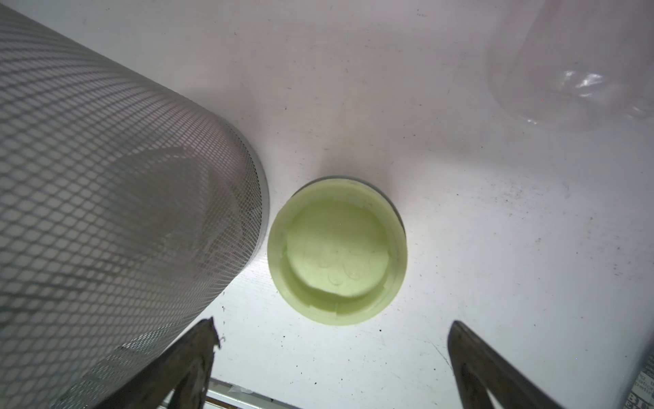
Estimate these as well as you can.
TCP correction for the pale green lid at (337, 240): Right by 4 mm, up by 10 mm
